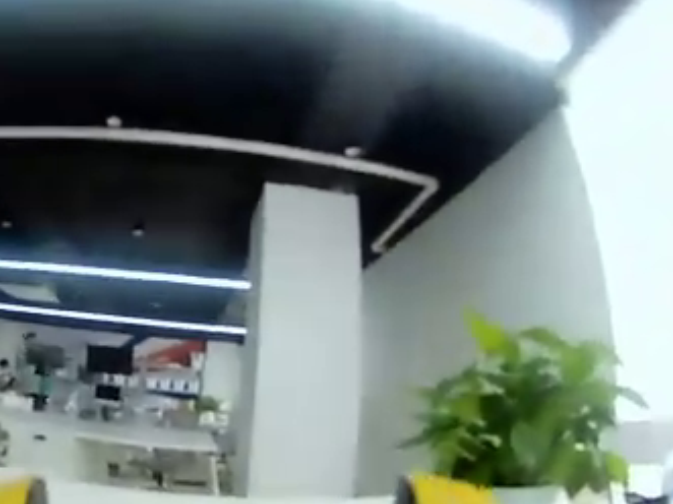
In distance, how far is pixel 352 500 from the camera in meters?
0.96

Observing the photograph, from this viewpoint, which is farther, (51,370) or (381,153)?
(51,370)

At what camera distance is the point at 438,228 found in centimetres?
335.2

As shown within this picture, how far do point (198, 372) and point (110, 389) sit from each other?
1110 millimetres

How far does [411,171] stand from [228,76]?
147.3 centimetres

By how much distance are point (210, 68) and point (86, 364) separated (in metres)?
4.01

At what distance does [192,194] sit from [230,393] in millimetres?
2661

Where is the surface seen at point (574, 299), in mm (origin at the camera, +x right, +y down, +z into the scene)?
(1218, 193, 1899)

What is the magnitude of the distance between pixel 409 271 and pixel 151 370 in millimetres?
3197

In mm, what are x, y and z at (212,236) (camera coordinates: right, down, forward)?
(-1157, -152, 3892)

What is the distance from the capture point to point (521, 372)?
1.652 feet

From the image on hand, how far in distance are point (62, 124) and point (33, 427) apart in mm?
2013

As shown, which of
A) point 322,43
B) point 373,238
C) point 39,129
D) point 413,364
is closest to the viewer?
point 322,43

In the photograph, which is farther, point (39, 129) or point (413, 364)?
point (413, 364)

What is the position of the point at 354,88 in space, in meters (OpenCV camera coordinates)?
(0.149, -0.953, 2.388)

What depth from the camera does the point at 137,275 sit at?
4.47 meters

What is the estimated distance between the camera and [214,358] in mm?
4864

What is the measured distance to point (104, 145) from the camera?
2640 mm

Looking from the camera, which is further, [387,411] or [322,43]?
[387,411]

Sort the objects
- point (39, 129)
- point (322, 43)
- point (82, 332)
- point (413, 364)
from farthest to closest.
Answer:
point (82, 332), point (413, 364), point (39, 129), point (322, 43)

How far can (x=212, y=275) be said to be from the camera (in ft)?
15.25

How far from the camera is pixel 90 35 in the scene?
182.8cm

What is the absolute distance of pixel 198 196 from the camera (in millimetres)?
3299
